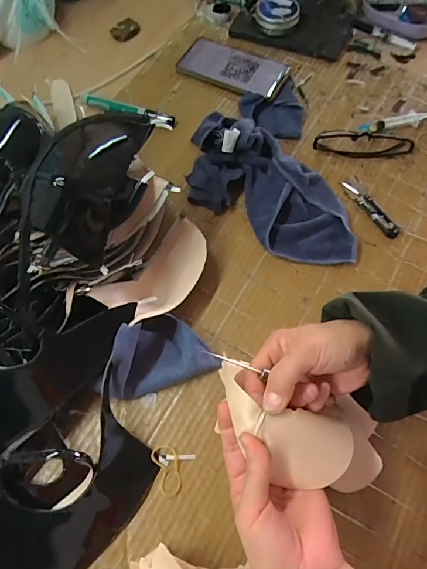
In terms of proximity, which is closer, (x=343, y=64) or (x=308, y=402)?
(x=308, y=402)

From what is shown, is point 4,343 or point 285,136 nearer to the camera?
point 4,343

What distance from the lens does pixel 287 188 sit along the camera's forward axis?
49.7 cm

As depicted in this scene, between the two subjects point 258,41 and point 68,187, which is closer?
point 68,187

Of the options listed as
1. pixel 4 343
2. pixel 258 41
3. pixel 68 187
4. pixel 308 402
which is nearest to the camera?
pixel 308 402

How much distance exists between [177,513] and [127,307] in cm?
20.5

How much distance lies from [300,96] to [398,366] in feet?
1.515

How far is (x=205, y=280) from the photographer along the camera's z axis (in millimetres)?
471

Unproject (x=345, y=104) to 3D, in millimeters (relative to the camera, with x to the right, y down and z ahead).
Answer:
(193, -264, 579)

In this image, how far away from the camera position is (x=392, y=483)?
37.4cm

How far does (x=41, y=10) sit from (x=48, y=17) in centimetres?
1.4

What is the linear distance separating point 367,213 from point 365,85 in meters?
0.227

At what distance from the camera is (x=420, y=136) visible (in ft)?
1.825

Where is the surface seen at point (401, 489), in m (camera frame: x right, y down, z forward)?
(0.180, 0.196, 0.371)

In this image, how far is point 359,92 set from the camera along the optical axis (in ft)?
1.912

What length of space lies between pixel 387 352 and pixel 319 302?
163mm

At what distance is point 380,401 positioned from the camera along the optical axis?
1.008ft

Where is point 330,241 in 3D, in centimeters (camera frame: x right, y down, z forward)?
(14.3, -5.2, 48.1)

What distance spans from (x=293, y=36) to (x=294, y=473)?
2.084 feet

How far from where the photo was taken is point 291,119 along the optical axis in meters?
0.565

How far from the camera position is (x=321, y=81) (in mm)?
610

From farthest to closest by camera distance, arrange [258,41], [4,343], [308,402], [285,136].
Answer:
[258,41], [285,136], [4,343], [308,402]

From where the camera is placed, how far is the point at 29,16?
0.625 m
